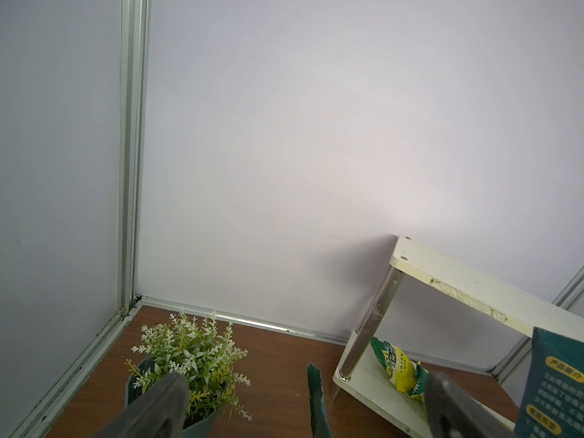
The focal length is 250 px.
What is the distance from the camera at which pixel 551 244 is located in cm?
60.9

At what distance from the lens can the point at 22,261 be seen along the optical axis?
0.333 m

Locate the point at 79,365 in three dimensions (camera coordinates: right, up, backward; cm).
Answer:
(-40.1, -25.9, -46.3)

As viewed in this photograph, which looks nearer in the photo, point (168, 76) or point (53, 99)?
point (53, 99)

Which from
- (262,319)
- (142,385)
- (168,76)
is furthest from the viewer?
(262,319)

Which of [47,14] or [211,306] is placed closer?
[47,14]

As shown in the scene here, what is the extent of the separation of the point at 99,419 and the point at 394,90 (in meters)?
0.749

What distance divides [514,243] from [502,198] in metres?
0.134

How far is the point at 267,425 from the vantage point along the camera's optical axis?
436mm

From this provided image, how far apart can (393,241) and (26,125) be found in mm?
655

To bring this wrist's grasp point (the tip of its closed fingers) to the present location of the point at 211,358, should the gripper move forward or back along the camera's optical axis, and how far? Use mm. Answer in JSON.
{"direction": "forward", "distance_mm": 236}

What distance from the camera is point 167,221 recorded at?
58.0 centimetres

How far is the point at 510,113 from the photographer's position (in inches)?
20.21

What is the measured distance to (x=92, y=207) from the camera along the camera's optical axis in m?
0.450

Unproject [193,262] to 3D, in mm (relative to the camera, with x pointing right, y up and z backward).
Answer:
(-243, -103, -615)

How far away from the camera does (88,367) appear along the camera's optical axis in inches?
18.09

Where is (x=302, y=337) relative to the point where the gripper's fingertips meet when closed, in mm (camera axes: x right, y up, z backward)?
(25, -248, -560)

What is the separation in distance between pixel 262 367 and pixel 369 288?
1.071 ft

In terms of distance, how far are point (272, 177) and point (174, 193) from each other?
0.218 metres

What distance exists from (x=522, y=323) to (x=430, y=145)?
34.9 centimetres

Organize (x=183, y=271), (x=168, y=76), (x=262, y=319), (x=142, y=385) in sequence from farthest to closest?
(x=262, y=319) > (x=183, y=271) > (x=168, y=76) > (x=142, y=385)

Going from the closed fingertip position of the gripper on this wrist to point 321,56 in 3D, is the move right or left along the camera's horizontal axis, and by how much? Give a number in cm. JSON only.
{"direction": "right", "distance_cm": 5.2}

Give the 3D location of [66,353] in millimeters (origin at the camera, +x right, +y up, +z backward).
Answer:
(-406, -226, -444)

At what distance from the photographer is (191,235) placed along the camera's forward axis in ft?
1.941

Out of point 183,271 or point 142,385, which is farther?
point 183,271

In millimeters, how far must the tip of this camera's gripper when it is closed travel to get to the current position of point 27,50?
430

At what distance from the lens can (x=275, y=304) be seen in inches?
25.91
